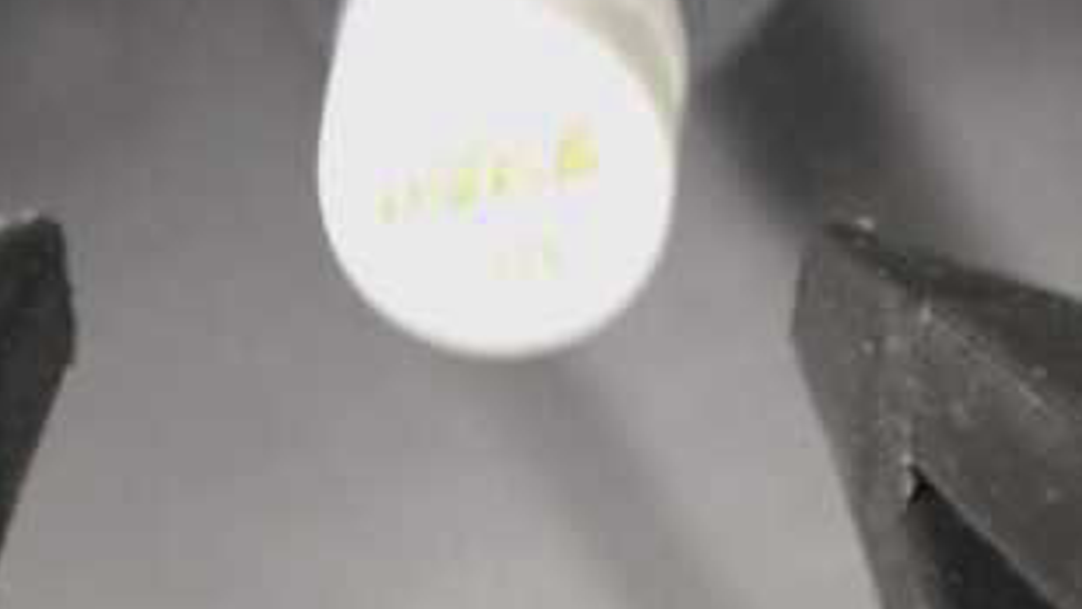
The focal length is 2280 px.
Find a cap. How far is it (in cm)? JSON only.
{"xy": [505, 99], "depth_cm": 19.5}
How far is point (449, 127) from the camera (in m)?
0.197
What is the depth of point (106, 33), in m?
0.414
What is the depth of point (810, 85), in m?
0.403
